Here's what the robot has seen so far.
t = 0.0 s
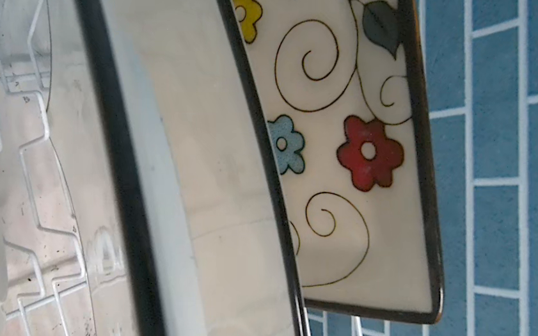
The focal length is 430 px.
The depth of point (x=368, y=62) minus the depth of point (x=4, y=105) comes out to -5 centimetres.
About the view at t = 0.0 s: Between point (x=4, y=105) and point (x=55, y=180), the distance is 6 centimetres.
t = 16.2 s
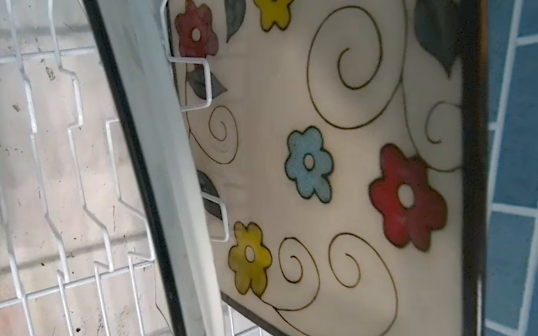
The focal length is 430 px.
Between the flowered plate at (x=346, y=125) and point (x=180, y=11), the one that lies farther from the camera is point (x=180, y=11).
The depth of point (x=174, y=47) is 31 centimetres.
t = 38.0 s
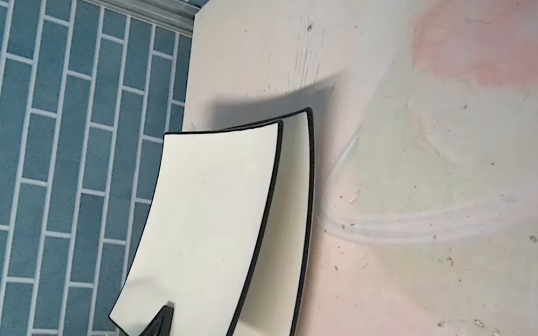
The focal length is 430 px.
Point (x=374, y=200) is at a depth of 32 centimetres.
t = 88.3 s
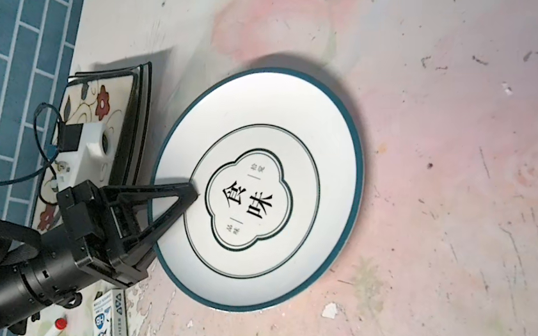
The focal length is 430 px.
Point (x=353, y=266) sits 30 centimetres from the camera.
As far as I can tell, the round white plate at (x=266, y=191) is 35 centimetres from the camera.
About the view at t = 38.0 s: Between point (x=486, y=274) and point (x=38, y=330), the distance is 53 centimetres.
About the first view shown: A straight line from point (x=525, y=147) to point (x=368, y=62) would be 25 centimetres long.
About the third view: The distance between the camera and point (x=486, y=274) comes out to 25 centimetres.
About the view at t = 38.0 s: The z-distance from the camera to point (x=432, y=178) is 29 centimetres.
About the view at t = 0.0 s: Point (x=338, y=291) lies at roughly 27 centimetres from the camera.
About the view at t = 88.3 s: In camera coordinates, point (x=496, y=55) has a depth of 28 centimetres.
